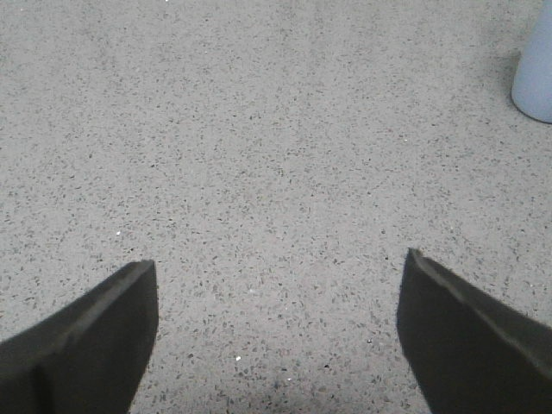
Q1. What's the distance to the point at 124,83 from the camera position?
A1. Approx. 37.3 centimetres.

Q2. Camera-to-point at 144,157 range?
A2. Approx. 32.3 centimetres.

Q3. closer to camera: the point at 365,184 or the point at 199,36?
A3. The point at 365,184.

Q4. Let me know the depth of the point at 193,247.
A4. Approx. 27.7 centimetres.

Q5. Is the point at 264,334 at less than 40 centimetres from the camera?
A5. Yes.

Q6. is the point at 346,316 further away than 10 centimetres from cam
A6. Yes.

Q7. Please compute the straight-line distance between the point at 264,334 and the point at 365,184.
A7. Approx. 13.2 centimetres.

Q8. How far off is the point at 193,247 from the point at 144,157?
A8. Approx. 9.0 centimetres.

